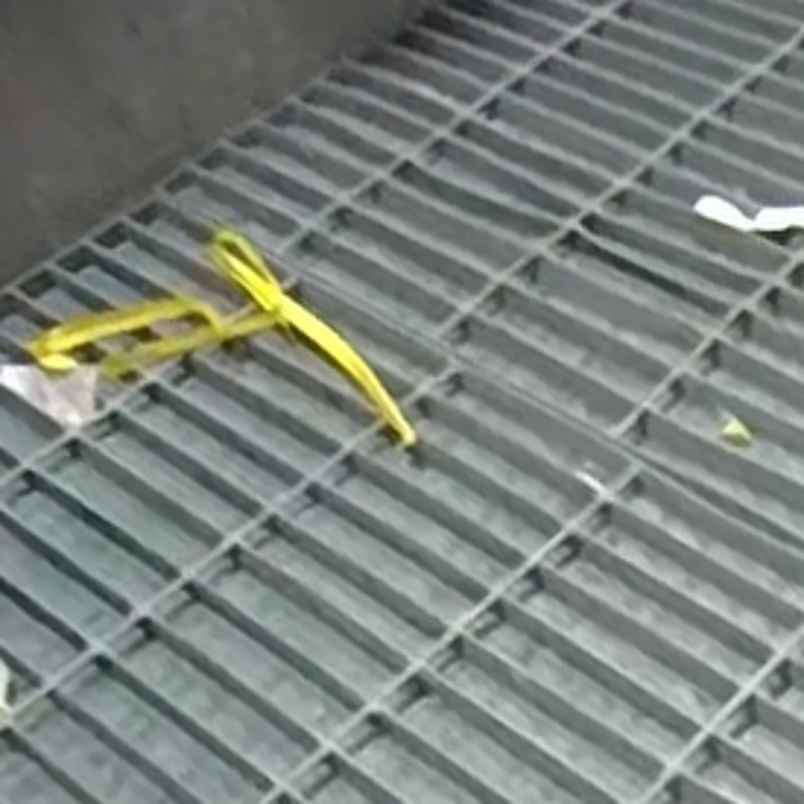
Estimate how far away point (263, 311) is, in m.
1.405
